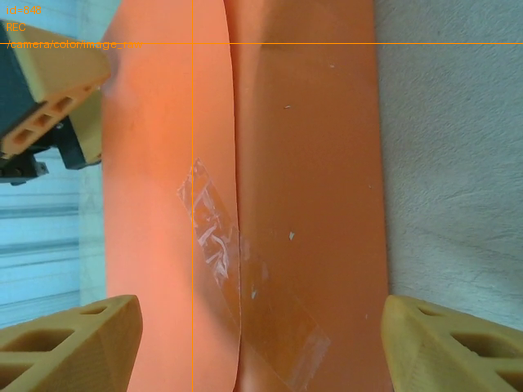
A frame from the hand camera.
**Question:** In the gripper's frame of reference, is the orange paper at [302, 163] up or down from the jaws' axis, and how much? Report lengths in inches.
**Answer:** up 1.4in

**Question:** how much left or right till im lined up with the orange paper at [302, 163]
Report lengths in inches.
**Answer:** right 0.5in

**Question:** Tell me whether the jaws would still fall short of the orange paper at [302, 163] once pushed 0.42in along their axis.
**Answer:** yep

